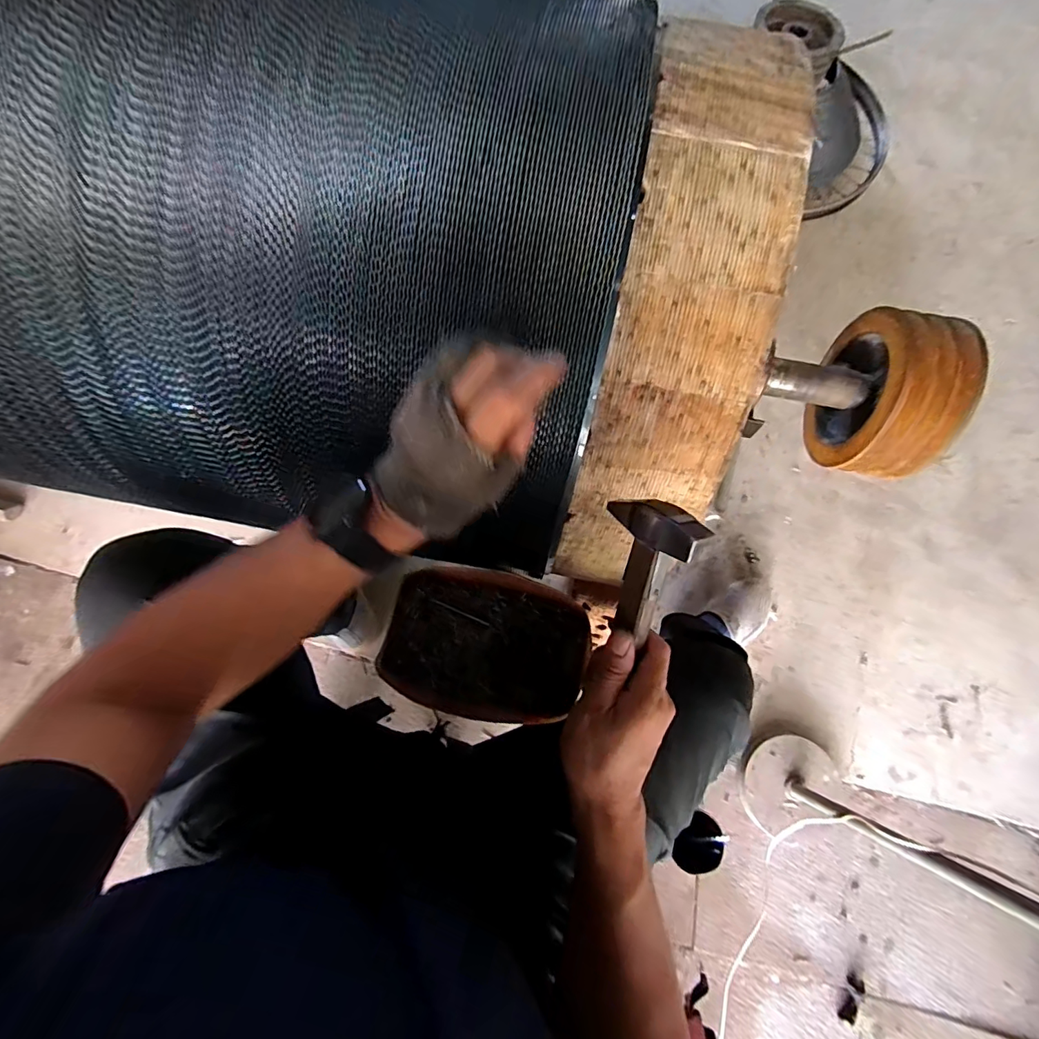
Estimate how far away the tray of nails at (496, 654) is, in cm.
49.9
